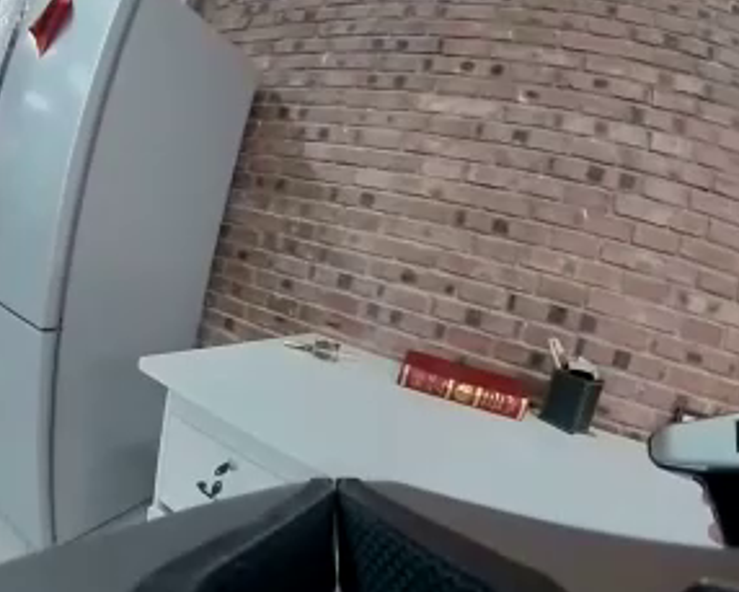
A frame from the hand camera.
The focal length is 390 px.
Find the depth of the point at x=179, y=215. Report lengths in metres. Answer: about 0.961 m
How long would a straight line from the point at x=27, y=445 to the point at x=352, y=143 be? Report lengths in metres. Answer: about 1.174 m
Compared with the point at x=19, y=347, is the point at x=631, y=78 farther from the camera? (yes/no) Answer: yes
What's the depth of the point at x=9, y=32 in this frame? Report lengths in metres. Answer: about 0.704 m
